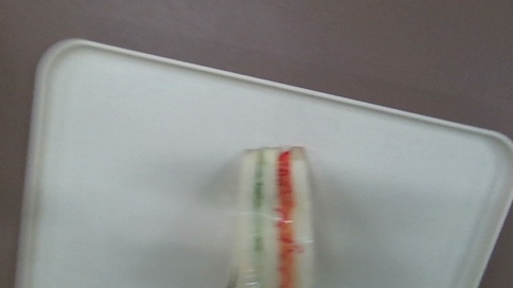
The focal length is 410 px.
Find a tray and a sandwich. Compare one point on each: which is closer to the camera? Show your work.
Tray: pixel (124, 202), depth: about 34.5 cm
Sandwich: pixel (271, 245), depth: about 28.7 cm
Compare the depths: 28.7 < 34.5
Closer to the camera: sandwich
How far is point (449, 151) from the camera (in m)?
0.321
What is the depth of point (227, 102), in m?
0.321
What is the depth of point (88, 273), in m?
0.361
